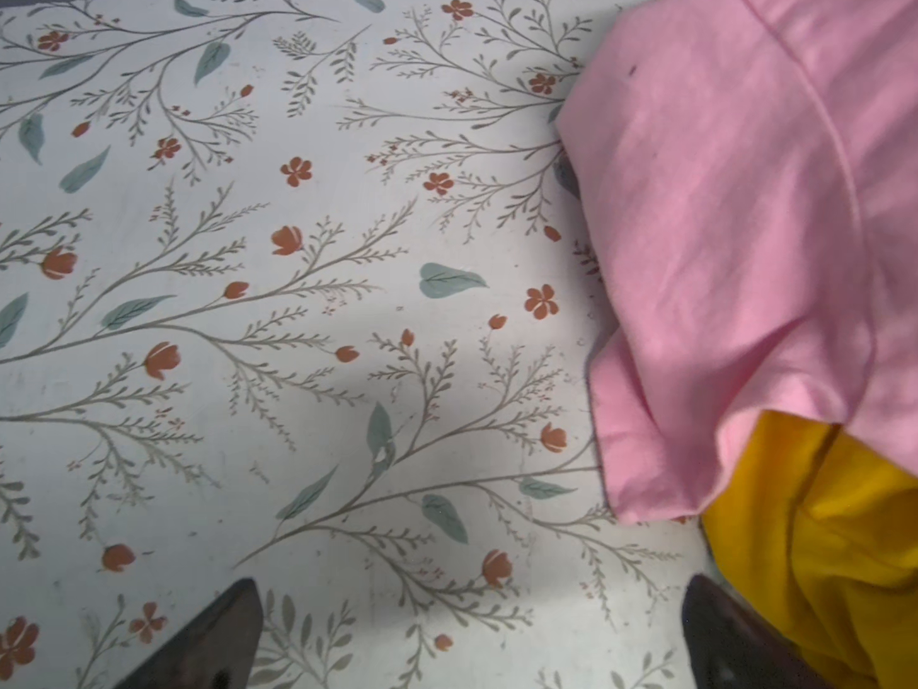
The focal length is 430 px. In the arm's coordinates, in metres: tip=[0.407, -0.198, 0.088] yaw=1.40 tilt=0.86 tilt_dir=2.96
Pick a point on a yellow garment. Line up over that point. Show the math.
Yellow garment: pixel (917, 609)
Where the gripper would land: (463, 581)
Offset right in the image ≈ 0.118 m
Offset up in the image ≈ -0.004 m
Image right, in the arm's axes = (cos(yaw), sin(yaw)) = (cos(1.40), sin(1.40)) = (0.170, 0.985)
Image up, in the arm's axes = (-sin(yaw), cos(yaw)) = (-0.985, 0.170)
Move = offset right × image right + offset up × image up = 0.118 × (0.170, 0.985) + (-0.004) × (-0.985, 0.170) = (0.024, 0.116) m
New position = tip + move = (0.407, -0.198) + (0.024, 0.116) = (0.431, -0.082) m
Distance to move = √(0.024² + 0.116²) = 0.118 m
Lined up before the move (within 0.02 m)? 0.118 ≥ 0.02, so no
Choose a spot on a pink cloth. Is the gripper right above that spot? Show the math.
Pink cloth: pixel (820, 140)
Where the gripper would land: (463, 581)
Offset right in the image ≈ 0.101 m
Offset up in the image ≈ 0.112 m
Image right, in the arm's axes = (cos(yaw), sin(yaw)) = (cos(1.40), sin(1.40)) = (0.170, 0.985)
Image up, in the arm's axes = (-sin(yaw), cos(yaw)) = (-0.985, 0.170)
Move = offset right × image right + offset up × image up = 0.101 × (0.170, 0.985) + 0.112 × (-0.985, 0.170) = (-0.093, 0.119) m
New position = tip + move = (0.407, -0.198) + (-0.093, 0.119) = (0.314, -0.079) m
Distance to move = √((-0.093)² + 0.119²) = 0.151 m
Lined up (within 0.02 m)? 0.151 ≥ 0.02, so no
